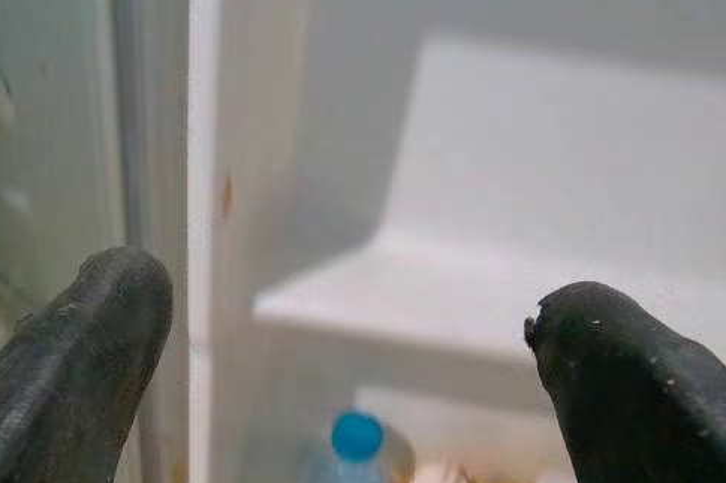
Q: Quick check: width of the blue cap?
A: approximately 2.8 centimeters
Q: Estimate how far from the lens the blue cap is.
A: approximately 34.2 centimeters
